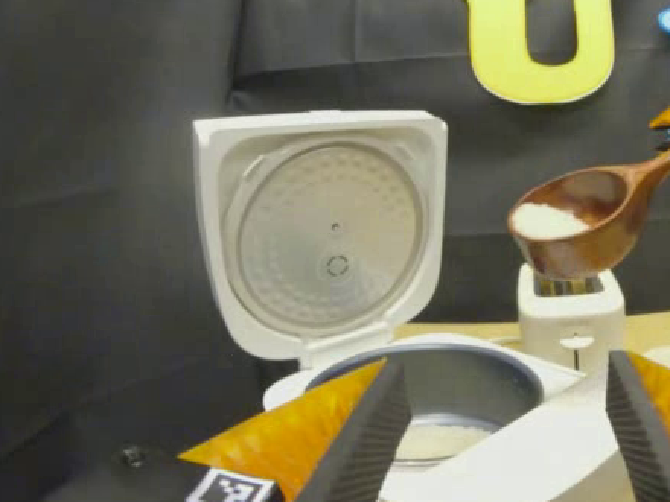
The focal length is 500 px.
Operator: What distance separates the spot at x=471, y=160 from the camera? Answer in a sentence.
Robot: The depth at the spot at x=471, y=160 is 89.3 centimetres.
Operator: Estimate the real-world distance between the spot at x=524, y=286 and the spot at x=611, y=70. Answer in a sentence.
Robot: The spot at x=611, y=70 lies at a distance from the spot at x=524, y=286 of about 52.6 centimetres.
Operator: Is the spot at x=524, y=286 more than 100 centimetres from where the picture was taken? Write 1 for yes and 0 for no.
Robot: 0
